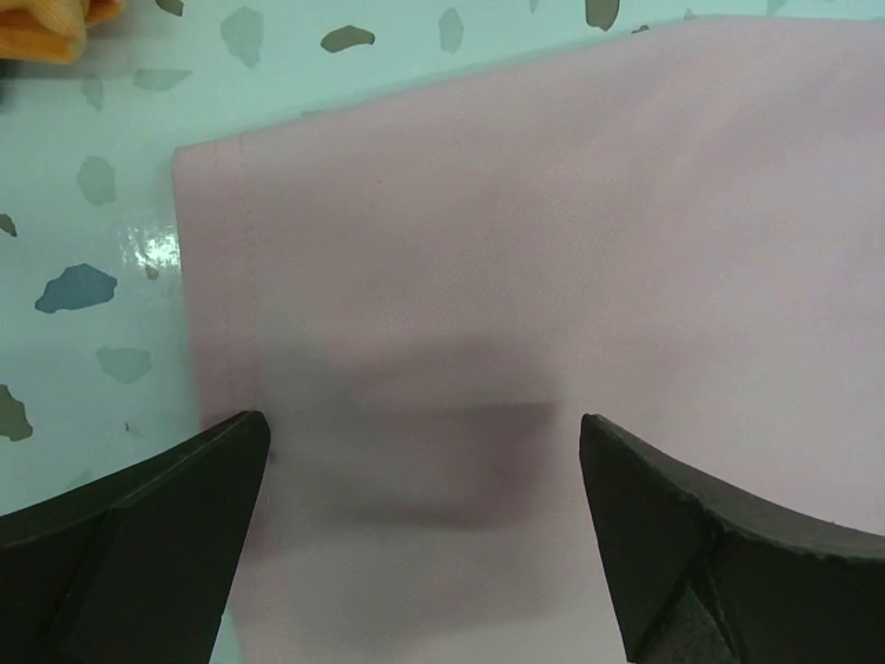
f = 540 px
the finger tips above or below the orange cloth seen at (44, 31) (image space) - Below
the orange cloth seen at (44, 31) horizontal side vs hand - Left
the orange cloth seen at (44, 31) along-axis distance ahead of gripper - 4.4cm
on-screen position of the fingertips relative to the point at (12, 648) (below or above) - Above
